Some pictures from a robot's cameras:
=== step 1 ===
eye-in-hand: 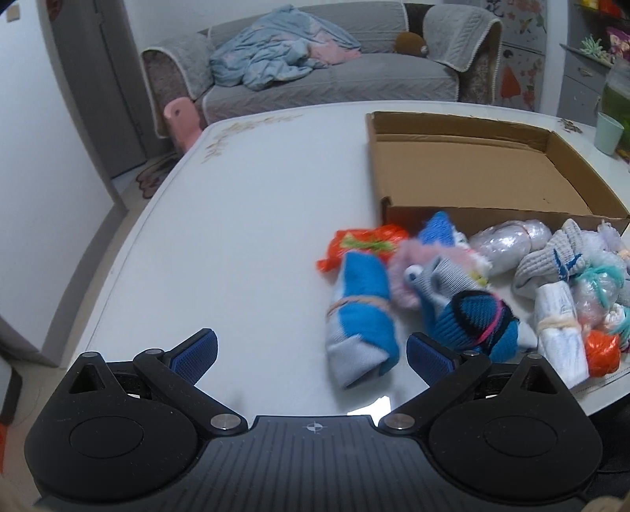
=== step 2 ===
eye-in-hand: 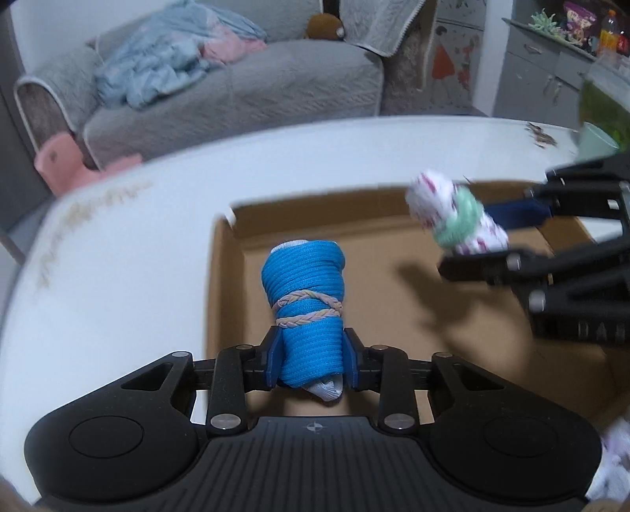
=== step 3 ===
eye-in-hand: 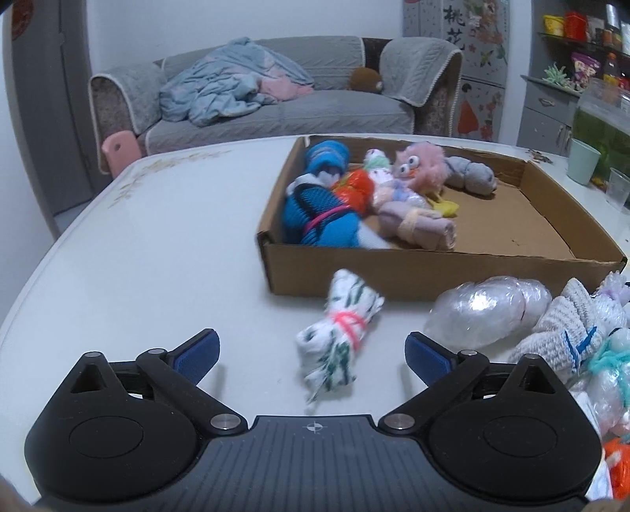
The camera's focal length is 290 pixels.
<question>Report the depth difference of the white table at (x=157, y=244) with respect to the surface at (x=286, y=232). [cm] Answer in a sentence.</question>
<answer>The white table at (x=157, y=244) is farther from the camera than the surface at (x=286, y=232) by 5.5 cm.</answer>
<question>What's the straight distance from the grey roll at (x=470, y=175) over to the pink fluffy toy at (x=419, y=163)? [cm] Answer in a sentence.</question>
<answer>The estimated distance from the pink fluffy toy at (x=419, y=163) to the grey roll at (x=470, y=175) is 7.3 cm.</answer>
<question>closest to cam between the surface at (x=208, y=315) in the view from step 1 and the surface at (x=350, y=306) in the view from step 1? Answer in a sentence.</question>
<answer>When the surface at (x=208, y=315) in the view from step 1 and the surface at (x=350, y=306) in the view from step 1 are compared by distance to the camera, the closer is the surface at (x=350, y=306) in the view from step 1.</answer>
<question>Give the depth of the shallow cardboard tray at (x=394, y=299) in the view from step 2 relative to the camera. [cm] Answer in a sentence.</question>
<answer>Along the camera's viewing axis, the shallow cardboard tray at (x=394, y=299) in the view from step 2 is 20.4 cm out.</answer>
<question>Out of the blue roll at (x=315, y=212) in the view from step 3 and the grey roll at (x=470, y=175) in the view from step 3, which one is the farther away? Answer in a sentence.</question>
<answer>Comparing the grey roll at (x=470, y=175) in the view from step 3 and the blue roll at (x=315, y=212) in the view from step 3, the more distant object is the grey roll.</answer>
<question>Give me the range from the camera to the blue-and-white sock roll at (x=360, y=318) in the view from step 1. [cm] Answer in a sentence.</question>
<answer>The camera sees the blue-and-white sock roll at (x=360, y=318) in the view from step 1 at a depth of 16.8 cm.</answer>
